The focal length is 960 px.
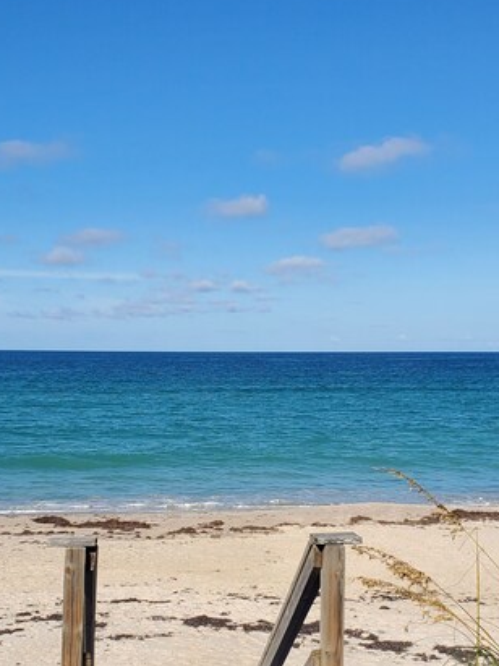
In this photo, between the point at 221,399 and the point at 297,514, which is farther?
the point at 221,399

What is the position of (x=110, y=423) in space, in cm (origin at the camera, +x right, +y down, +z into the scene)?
(-476, 313, 3256)

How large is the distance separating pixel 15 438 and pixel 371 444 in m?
10.4

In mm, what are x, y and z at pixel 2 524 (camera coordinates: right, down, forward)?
(-4091, 3164, 15392)

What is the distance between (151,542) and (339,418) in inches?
902

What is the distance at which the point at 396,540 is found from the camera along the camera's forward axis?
45.2ft

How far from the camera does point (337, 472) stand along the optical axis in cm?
2237

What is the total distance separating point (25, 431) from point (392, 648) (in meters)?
22.6

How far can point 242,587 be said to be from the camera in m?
11.0

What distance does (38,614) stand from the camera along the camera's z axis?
31.0 feet

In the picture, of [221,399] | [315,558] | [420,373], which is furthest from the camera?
[420,373]

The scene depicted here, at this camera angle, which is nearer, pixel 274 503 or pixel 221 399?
pixel 274 503

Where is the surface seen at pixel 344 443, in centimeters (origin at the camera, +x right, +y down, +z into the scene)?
(277, 325, 2809)

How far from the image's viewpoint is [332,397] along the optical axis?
156ft

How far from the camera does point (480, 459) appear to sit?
24594mm

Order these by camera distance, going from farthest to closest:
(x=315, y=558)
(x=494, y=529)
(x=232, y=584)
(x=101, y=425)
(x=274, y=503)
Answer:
(x=101, y=425) > (x=274, y=503) > (x=494, y=529) > (x=232, y=584) > (x=315, y=558)

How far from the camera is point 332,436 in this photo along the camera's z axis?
29.8 m

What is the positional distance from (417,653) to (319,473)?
14037 mm

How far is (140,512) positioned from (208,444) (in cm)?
1034

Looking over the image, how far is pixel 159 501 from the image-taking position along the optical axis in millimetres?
18341

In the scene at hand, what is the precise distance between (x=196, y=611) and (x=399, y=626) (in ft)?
6.94

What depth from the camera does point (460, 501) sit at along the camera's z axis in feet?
60.9

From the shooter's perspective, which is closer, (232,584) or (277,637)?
(277,637)
